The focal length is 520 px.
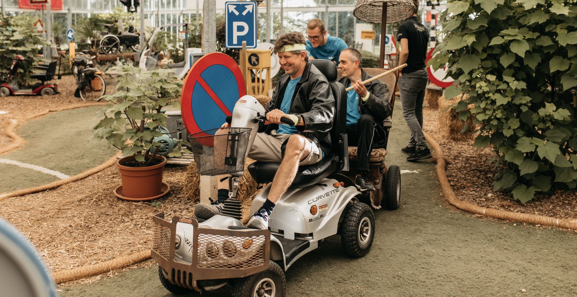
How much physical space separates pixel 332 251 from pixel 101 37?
18819 millimetres

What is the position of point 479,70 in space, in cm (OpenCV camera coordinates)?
(167, -68, 456)

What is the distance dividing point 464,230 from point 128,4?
1579 cm

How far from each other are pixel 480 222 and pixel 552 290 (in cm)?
126

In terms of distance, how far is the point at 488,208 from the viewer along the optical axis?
4.59 meters

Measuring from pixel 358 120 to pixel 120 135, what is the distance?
82.8 inches

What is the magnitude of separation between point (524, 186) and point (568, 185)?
1.19 feet

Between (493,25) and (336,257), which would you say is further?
(493,25)

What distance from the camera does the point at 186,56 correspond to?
1574 cm

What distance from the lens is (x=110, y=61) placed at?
1770 cm

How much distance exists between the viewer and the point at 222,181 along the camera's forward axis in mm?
3293

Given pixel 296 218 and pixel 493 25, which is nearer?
pixel 296 218

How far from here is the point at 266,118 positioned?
3123 millimetres

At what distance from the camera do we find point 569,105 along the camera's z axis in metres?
4.64

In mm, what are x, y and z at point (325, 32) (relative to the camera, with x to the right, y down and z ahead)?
(394, -1239, 5605)

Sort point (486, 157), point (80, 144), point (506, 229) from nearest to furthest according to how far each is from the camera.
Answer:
point (506, 229) → point (486, 157) → point (80, 144)

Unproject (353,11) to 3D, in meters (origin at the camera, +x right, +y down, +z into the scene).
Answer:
(0.82, -1.72, 6.57)

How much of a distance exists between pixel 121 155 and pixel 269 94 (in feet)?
14.7

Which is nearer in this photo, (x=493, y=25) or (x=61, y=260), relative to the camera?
(x=61, y=260)

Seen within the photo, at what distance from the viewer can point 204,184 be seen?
4.46 metres

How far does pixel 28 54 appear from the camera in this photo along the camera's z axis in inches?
503

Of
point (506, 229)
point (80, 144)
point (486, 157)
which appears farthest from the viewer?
point (80, 144)

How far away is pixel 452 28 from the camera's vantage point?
459 centimetres
